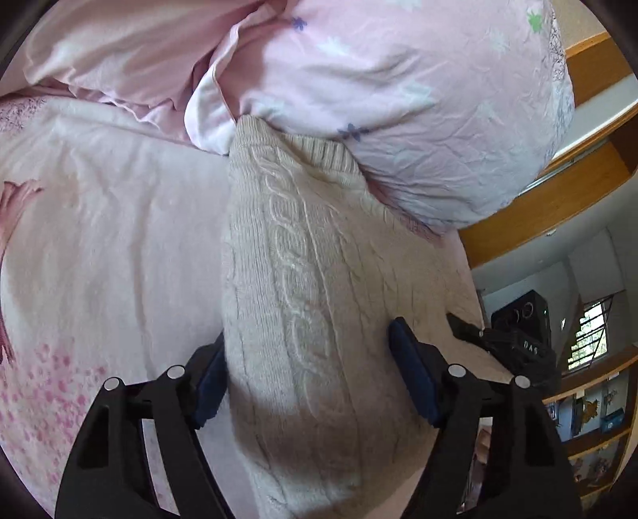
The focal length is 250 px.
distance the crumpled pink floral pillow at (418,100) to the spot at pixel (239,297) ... 15.3 centimeters
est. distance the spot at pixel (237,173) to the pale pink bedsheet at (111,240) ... 7.5 centimeters
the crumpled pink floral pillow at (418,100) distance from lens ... 12.2 centimeters
